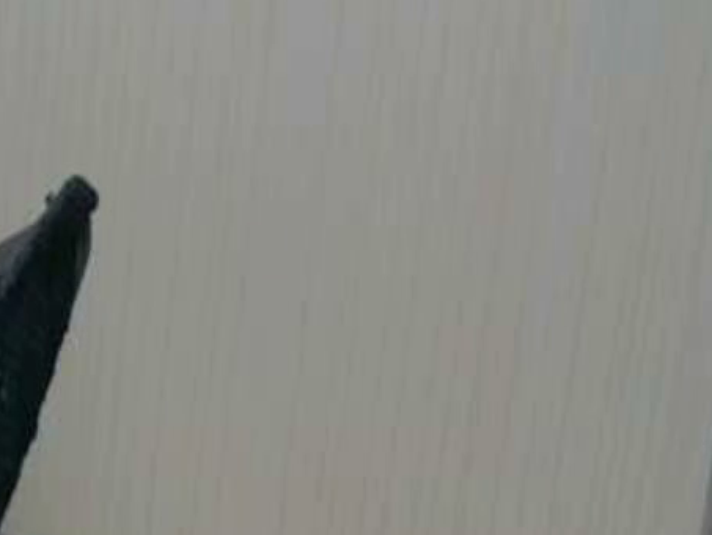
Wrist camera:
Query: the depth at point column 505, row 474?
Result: 105.4 cm.
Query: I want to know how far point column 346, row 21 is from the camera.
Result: 101.9 cm.
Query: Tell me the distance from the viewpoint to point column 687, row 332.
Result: 100.7 cm.
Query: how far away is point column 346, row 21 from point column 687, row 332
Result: 54.4 cm.
